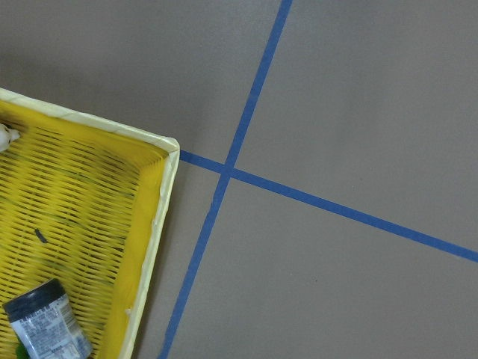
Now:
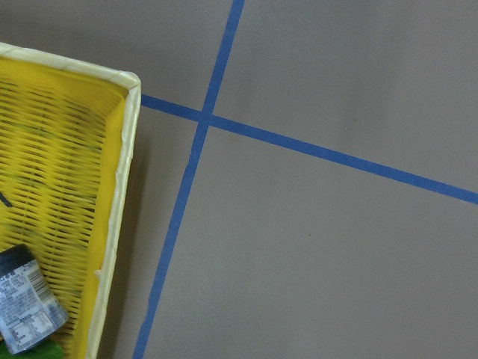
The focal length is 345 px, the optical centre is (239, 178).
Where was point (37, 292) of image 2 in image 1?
[67, 324]
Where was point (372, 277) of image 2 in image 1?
[371, 322]
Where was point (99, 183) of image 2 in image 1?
[130, 226]
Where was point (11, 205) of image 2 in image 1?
[46, 241]
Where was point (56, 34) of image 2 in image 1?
[99, 90]
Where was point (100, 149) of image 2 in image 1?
[133, 195]
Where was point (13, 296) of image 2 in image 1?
[46, 328]
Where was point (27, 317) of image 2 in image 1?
[58, 348]
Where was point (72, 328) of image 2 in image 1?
[93, 358]
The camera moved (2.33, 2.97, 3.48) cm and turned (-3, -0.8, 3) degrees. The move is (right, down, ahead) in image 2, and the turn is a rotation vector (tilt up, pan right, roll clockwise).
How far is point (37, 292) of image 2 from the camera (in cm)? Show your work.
In image 1: (67, 324)
Lens distortion: small
Corrected for the turn = (67, 324) rotated by (3, 0.8, -3) degrees = (84, 311)
Parallax in x = 84 − 37 = 47 px
Pixels from centre = 84 − 239 = -155 px
Depth = (focal length × move right − pixels from centre × move ahead) ÷ parallax = (345 × 2.33 − (-155) × 3.48) ÷ 47 = (803.85 − (-539.4)) ÷ 47 = 1343.25 ÷ 47 = 28.6 cm
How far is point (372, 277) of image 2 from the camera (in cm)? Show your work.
In image 1: (371, 322)
Lens distortion: small
Corrected for the turn = (371, 322) rotated by (3, 0.8, -3) degrees = (381, 295)
Parallax in y = 295 − 277 = 18 px
Pixels from centre = 295 − 178 = 117 px
Depth = (focal length × move down − pixels from centre × move ahead) ÷ parallax = (345 × 2.97 − 117 × 3.48) ÷ 18 = (1024.65 − 407.16) ÷ 18 = 617.49 ÷ 18 = 34.3 cm
